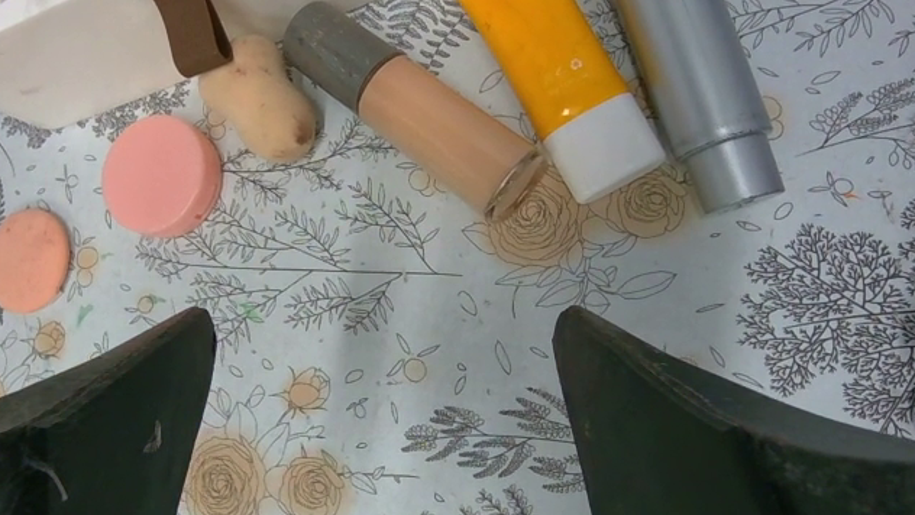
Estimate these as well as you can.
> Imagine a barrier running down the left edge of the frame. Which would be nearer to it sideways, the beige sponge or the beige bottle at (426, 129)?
The beige sponge
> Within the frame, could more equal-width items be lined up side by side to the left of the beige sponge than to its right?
No
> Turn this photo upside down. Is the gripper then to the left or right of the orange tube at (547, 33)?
Right
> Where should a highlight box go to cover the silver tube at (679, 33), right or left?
Right
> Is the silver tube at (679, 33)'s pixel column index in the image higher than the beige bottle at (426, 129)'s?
Yes
